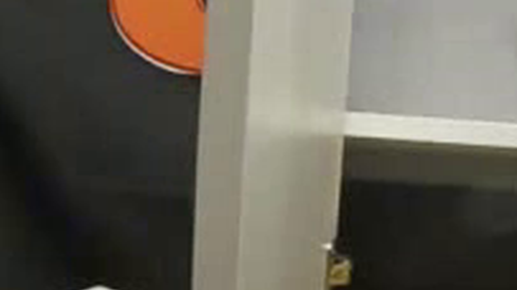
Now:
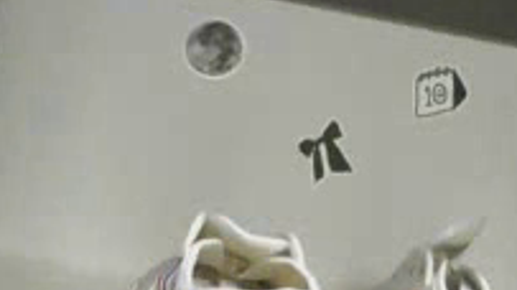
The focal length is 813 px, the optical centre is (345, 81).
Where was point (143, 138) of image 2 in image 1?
[480, 33]
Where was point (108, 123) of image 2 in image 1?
[451, 24]
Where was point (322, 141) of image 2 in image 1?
out of view
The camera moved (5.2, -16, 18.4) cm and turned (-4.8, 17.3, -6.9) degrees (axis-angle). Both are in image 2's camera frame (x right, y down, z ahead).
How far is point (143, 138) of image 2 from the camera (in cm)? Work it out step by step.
Match in image 1: (480, 33)
Lens distortion: too large to triangulate
Depth by eye: about 57.3 cm
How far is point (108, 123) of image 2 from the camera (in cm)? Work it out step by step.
Match in image 1: (451, 24)
Lens distortion: too large to triangulate
Depth by eye: about 56.6 cm
